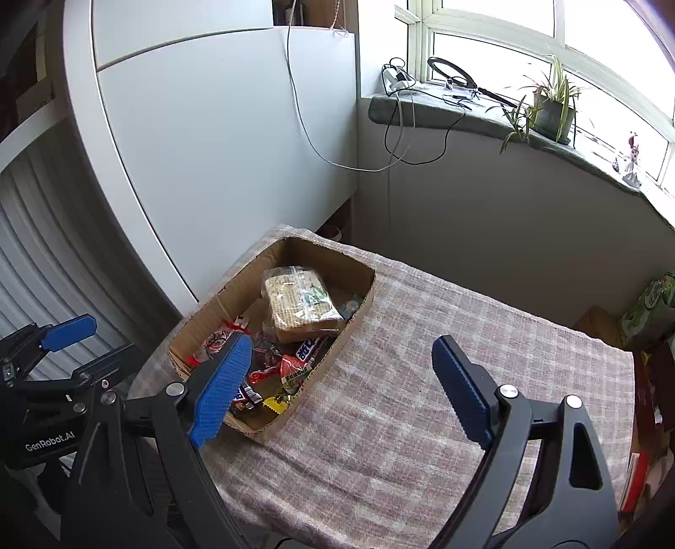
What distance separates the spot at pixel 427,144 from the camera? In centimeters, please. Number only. 61.5
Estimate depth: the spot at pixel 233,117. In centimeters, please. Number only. 34.1
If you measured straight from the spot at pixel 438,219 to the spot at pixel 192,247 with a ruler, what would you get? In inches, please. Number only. 26.0
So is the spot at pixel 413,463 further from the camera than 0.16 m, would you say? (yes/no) yes
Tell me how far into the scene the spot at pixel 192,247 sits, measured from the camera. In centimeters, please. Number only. 36.8
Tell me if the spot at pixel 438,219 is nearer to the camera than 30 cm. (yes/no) no
